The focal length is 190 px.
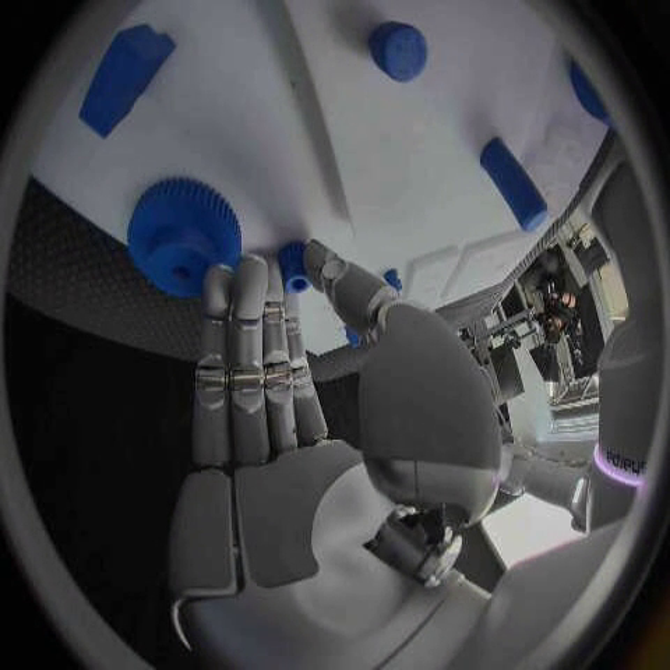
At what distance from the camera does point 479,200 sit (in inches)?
3.81

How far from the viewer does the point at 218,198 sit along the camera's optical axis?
0.225 feet

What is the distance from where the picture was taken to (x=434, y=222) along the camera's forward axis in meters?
0.12

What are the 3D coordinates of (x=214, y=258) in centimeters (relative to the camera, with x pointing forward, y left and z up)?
(7.7, 5.5, 2.9)

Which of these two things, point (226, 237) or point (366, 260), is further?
point (366, 260)

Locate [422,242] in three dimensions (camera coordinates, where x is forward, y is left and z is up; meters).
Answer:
(0.136, -0.076, 0.060)

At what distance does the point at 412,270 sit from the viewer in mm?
164

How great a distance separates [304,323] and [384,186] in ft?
0.50

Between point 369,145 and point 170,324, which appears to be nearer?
point 369,145

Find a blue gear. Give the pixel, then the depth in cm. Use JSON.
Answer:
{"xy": [182, 235], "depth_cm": 6.2}

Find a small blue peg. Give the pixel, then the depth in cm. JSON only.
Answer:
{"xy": [291, 267], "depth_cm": 11.0}

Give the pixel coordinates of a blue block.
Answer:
[126, 77]

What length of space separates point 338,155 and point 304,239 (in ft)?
0.17

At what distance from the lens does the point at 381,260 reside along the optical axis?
0.15 metres

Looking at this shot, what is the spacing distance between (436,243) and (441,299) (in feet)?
0.46

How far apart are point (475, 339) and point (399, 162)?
1280mm

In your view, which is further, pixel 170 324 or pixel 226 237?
pixel 170 324

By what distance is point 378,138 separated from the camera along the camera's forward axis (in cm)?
6.0

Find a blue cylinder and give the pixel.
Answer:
(398, 48)

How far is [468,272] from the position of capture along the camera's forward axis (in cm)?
19.2

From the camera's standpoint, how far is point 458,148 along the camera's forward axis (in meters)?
0.07
